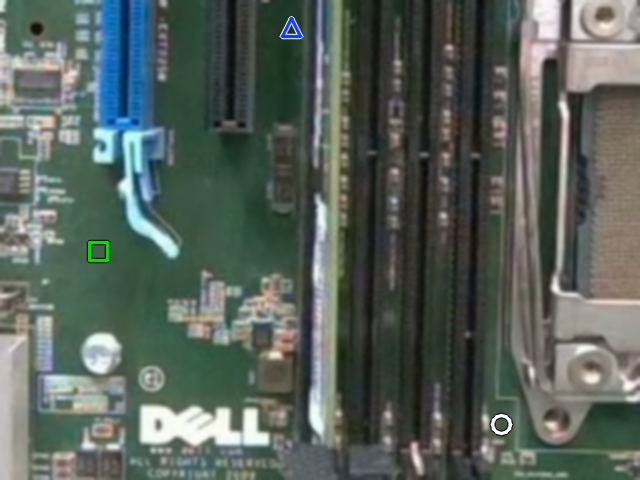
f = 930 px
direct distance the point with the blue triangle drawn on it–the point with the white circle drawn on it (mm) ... 92
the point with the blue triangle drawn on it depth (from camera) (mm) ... 185
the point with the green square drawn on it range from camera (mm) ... 190
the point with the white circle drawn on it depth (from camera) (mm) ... 198
